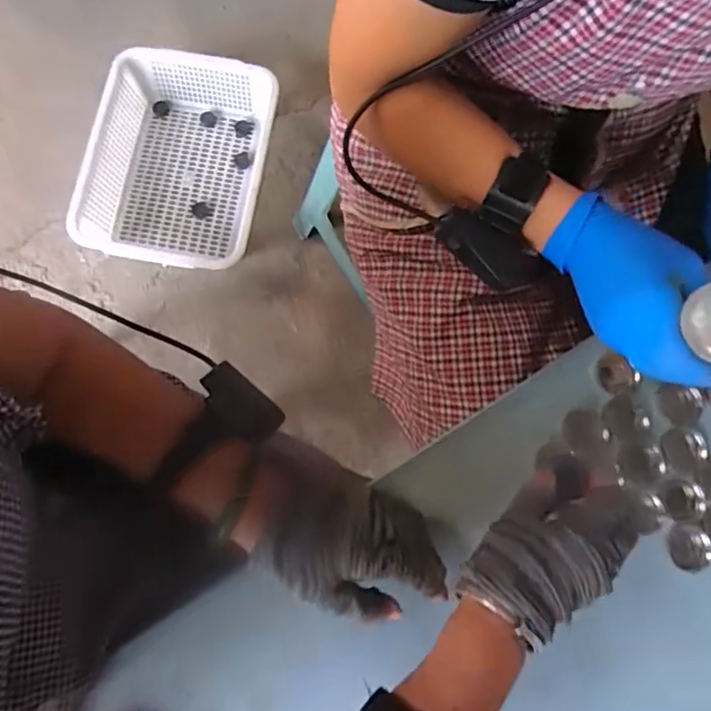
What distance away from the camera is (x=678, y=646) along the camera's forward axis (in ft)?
1.65

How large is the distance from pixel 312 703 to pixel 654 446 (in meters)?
0.33

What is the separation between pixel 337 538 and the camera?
15.73 inches

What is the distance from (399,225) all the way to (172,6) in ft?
4.17

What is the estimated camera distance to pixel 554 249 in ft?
1.45

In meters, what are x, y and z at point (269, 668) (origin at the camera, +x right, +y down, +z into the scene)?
(-0.066, 0.234, 0.449)

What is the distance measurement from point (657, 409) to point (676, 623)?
0.18m

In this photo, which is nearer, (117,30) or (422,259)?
(422,259)

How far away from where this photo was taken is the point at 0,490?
29.9 centimetres

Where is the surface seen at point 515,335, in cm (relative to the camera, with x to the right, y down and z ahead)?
(15.1, -2.1, 55.5)

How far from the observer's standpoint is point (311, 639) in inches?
17.91

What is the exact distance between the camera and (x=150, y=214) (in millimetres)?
1136

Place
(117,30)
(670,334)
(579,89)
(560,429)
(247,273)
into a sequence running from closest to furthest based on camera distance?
(670,334), (579,89), (560,429), (247,273), (117,30)

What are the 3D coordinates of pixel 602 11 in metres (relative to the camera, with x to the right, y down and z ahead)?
(0.150, -0.210, 0.342)

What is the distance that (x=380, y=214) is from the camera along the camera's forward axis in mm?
564

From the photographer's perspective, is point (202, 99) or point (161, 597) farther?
point (202, 99)

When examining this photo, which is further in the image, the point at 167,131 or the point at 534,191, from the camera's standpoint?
the point at 167,131

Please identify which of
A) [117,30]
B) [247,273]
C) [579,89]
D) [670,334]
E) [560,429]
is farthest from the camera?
[117,30]

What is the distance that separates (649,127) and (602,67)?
0.17 m

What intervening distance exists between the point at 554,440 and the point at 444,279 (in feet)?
0.56

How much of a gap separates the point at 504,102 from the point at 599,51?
116mm

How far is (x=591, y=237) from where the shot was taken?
16.56 inches

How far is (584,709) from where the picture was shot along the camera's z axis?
488 mm
